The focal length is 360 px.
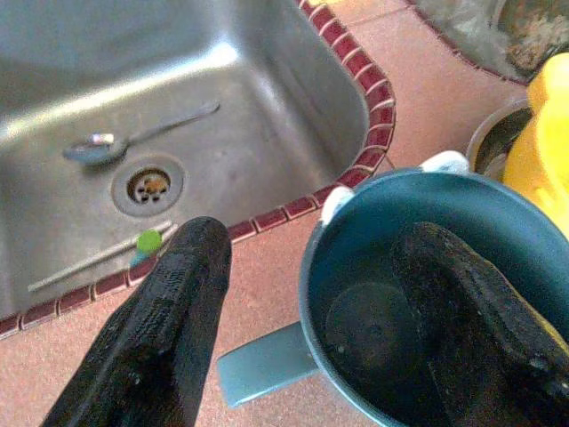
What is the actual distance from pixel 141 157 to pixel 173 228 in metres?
0.107

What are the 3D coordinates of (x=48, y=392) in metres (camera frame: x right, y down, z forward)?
(-0.120, 0.091, 0.179)

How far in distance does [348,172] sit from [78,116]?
1.236ft

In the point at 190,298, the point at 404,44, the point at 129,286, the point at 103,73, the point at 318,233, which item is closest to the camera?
the point at 190,298

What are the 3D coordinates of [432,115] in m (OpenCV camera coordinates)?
(0.102, -0.068, 0.250)

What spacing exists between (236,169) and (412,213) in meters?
0.311

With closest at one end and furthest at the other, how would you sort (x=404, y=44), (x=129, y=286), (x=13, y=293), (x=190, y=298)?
(x=190, y=298) < (x=129, y=286) < (x=404, y=44) < (x=13, y=293)

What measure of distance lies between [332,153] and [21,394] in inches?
11.95

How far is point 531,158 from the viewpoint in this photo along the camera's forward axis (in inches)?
6.45

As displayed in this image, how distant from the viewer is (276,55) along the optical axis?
16.07 inches

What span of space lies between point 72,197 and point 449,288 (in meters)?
0.443

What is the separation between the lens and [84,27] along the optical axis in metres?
0.377

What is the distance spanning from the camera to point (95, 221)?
40.1 centimetres

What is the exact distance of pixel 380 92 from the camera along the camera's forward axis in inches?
10.42

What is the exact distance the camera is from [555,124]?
0.548ft

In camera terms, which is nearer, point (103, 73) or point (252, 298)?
point (252, 298)

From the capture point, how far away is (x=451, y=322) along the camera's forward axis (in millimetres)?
74

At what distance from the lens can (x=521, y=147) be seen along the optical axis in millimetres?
173

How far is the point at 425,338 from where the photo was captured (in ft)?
0.283

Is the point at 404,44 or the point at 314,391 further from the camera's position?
the point at 404,44

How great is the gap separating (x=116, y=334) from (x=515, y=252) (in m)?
0.127

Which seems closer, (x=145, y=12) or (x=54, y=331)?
(x=54, y=331)

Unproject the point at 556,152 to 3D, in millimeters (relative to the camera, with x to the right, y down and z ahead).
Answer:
(120, -26, 159)
